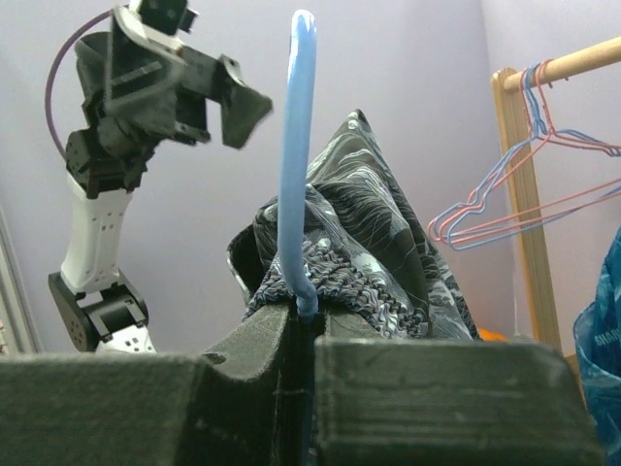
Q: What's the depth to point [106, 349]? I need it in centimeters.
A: 57.3 cm
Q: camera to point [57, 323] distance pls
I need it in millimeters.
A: 759 mm
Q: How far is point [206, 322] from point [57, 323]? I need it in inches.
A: 10.0 in
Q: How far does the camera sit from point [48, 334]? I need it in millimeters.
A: 757 mm
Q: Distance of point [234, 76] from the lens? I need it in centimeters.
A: 41.3 cm
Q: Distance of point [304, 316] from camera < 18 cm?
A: yes
